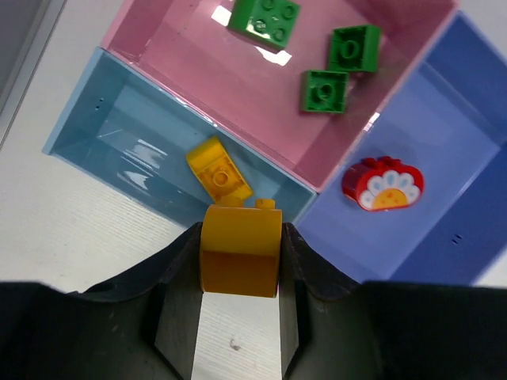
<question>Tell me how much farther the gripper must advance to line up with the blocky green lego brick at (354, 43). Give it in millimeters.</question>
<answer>Around 156 mm</answer>
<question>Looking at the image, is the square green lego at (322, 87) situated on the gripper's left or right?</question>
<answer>Right</answer>
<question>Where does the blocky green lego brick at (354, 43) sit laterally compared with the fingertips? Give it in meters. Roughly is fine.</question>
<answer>0.08 m to the right</answer>
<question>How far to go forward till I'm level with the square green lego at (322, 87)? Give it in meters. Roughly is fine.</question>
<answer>Around 0.14 m</answer>
